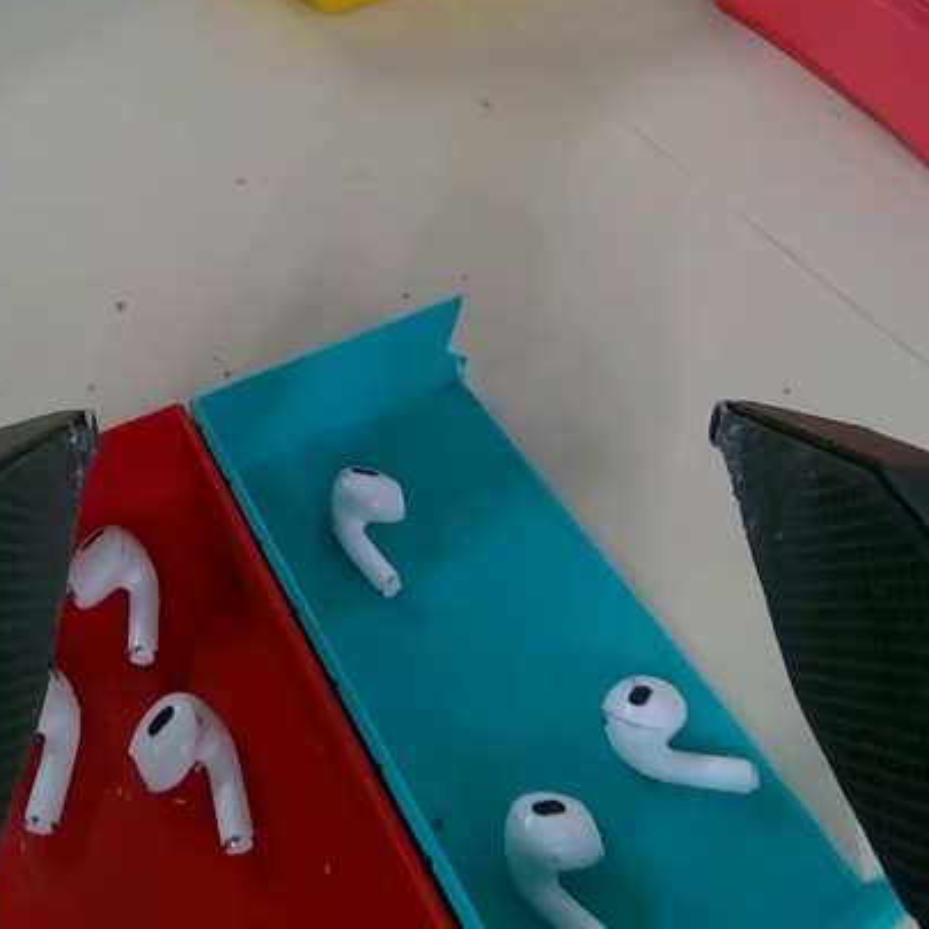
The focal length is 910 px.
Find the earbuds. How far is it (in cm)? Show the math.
Pixel: (354, 514)
Opposite edges: (368, 469), (368, 581)
Size in the image = 581 - 469 = 112 px
Actual size ≈ 2.5 cm
Distance from the camera = focal length · actual size / size in the image = 910 · 2.5 / 112 = 20.3 cm
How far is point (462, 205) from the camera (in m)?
0.306
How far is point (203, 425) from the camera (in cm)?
19.6
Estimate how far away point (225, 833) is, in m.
0.166
